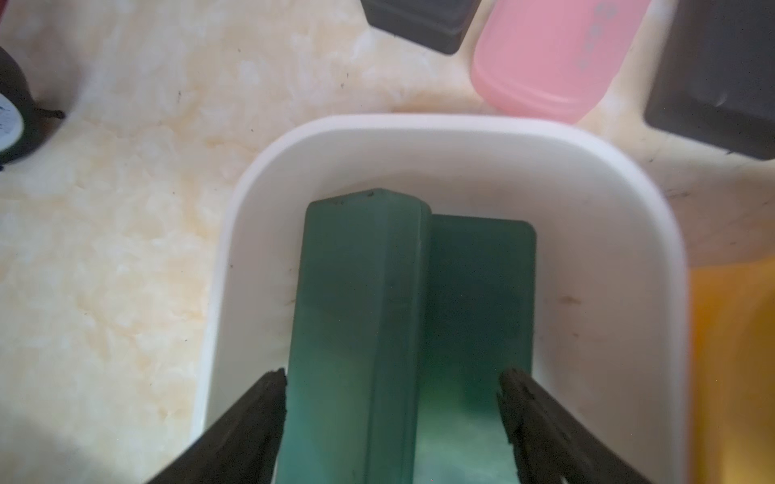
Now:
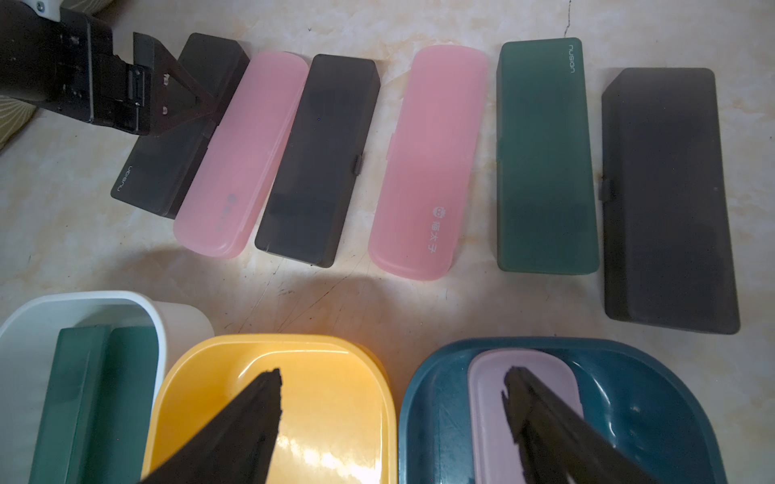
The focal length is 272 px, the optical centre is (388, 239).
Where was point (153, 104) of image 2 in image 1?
out of view
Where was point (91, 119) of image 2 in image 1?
out of view
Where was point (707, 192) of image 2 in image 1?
out of view
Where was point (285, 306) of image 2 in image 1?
[679, 217]
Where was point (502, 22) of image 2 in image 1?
out of view
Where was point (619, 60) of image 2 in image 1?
out of view
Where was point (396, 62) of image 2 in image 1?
out of view
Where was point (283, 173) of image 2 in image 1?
out of view
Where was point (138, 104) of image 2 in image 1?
out of view
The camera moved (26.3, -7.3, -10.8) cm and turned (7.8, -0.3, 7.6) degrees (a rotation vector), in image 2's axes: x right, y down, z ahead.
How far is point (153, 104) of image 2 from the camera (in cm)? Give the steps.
Same point in image 1: out of view, so can't triangulate
Depth by eye ≈ 21.7 cm
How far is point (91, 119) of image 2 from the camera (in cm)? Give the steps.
Same point in image 1: out of view, so can't triangulate
Depth by eye ≈ 19.8 cm
